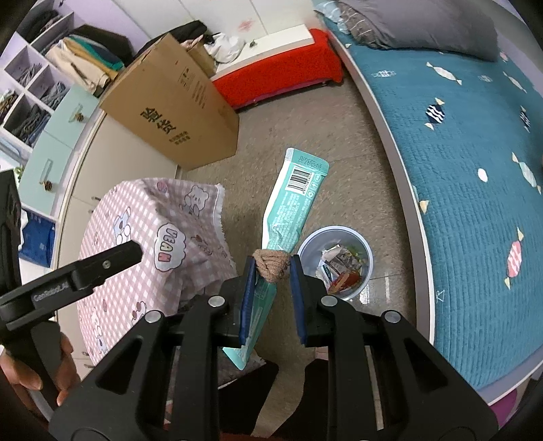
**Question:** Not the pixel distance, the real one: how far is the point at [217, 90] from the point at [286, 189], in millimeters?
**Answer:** 1304 millimeters

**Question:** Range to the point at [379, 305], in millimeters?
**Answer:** 716 millimeters

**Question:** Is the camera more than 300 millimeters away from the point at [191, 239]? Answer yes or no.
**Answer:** yes

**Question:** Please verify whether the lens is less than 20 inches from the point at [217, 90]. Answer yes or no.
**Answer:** no

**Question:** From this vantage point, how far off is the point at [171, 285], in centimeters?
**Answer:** 27.9 centimeters

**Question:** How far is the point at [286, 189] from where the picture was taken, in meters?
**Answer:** 0.132 meters

